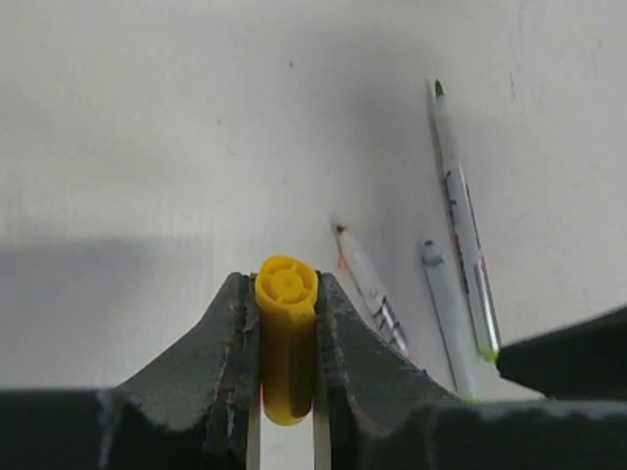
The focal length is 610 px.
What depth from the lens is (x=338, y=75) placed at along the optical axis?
0.23m

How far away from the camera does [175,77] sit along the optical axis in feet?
0.60

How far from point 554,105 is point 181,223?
0.809 ft

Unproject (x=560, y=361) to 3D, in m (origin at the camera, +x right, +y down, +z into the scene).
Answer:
(0.090, 0.046, 0.226)

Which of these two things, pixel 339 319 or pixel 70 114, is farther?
pixel 70 114

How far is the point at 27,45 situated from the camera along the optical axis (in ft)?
0.51

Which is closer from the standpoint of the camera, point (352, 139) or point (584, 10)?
point (352, 139)

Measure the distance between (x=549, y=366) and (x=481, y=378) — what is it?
0.07 meters

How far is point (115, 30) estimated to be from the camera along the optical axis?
170 millimetres

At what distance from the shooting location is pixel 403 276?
259 mm

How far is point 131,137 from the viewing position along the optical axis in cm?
17.4

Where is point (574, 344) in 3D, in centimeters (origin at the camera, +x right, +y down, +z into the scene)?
(9.3, 3.9, 22.0)

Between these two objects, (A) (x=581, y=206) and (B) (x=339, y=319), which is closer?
(B) (x=339, y=319)

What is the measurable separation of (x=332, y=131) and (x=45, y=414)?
0.663 feet

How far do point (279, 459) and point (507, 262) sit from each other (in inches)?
6.38

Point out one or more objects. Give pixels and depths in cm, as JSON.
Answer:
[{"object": "yellow pen cap", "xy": [290, 346], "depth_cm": 11.8}]

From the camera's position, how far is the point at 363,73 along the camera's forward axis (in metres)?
0.24

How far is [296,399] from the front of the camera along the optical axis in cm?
12.8
